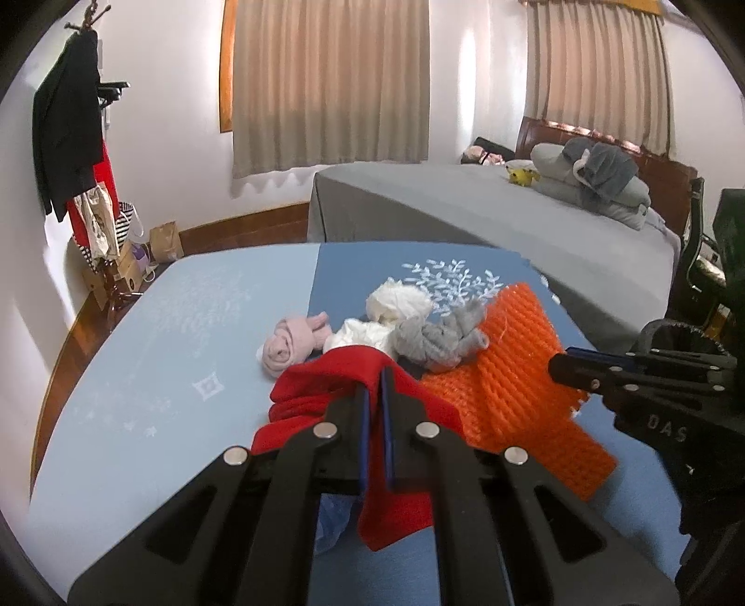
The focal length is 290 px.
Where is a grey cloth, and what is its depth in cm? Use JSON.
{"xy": [438, 348], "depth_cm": 20.5}
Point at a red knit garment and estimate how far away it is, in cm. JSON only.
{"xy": [407, 518], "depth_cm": 10.6}
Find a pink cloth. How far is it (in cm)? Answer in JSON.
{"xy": [296, 337], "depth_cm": 21.4}
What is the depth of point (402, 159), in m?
2.246
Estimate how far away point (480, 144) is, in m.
2.522
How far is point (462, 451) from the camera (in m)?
0.067
